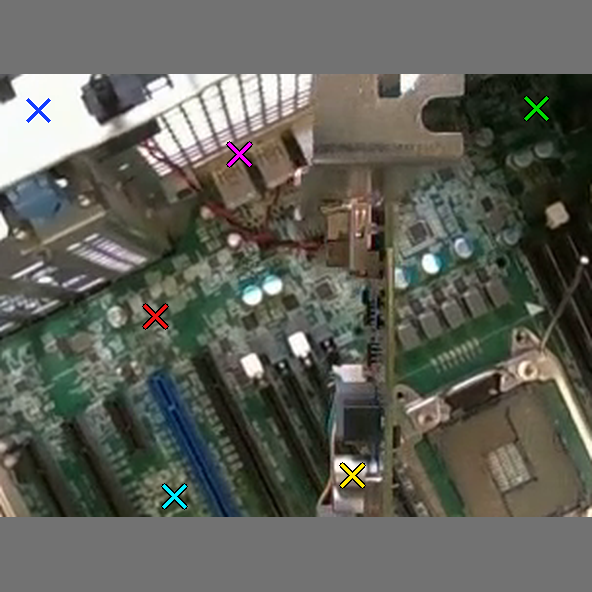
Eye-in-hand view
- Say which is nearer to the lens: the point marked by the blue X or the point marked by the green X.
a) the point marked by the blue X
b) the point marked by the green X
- a
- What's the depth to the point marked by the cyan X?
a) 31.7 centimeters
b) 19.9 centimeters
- a
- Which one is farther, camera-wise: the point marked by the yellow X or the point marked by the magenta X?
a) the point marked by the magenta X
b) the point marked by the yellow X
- a
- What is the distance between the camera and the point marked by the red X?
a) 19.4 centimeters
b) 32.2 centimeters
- b
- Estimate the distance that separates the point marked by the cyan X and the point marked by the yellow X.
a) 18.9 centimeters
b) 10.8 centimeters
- a
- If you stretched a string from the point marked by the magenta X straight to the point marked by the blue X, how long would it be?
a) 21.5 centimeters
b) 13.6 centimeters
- b
